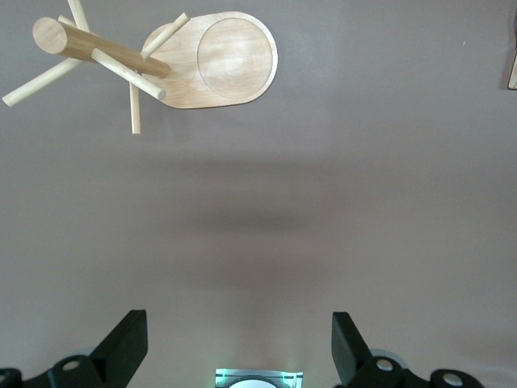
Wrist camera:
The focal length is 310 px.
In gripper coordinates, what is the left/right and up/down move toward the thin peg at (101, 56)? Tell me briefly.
You'd move 13.0 cm left and 17.6 cm up.
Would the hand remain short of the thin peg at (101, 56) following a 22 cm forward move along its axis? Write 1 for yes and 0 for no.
0
